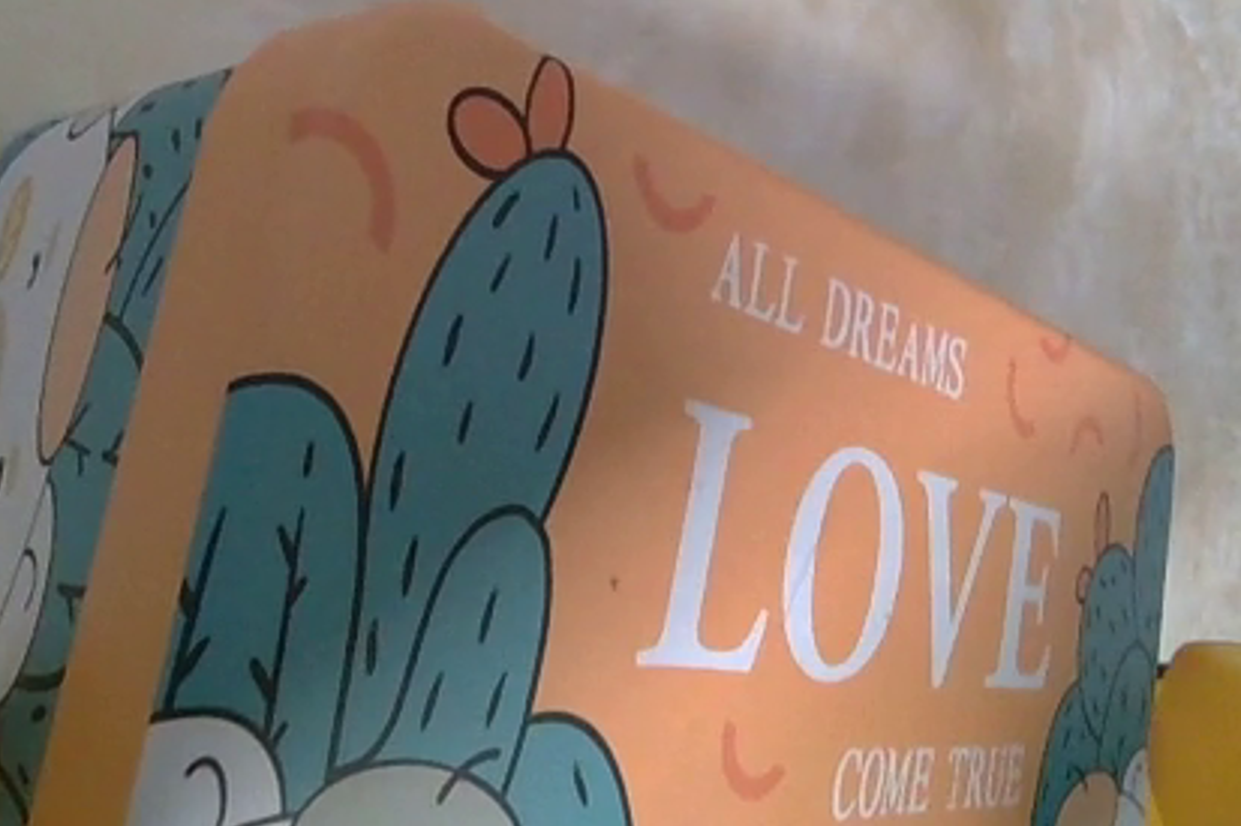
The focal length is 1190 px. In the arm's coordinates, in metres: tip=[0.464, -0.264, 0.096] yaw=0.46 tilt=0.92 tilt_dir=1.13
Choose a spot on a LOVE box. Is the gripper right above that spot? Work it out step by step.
LOVE box: pixel (605, 560)
Going straight down, the gripper lands at: (534, 687)
Gap right in the picture ≈ 0.008 m
Gap up in the picture ≈ 0.009 m
Picture right, in the arm's axes = (cos(yaw), sin(yaw)) = (cos(0.46), sin(0.46)) = (0.896, 0.444)
Picture up, in the arm's axes = (-sin(yaw), cos(yaw)) = (-0.444, 0.896)
Move = gap right × picture right + gap up × picture up = 0.008 × (0.896, 0.444) + 0.009 × (-0.444, 0.896) = (0.003, 0.012) m
New position = tip + move = (0.464, -0.264) + (0.003, 0.012) = (0.467, -0.252) m
Distance to move = √(0.003² + 0.012²) = 0.012 m
Lined up (within 0.02 m)? 0.012 < 0.02, so yes
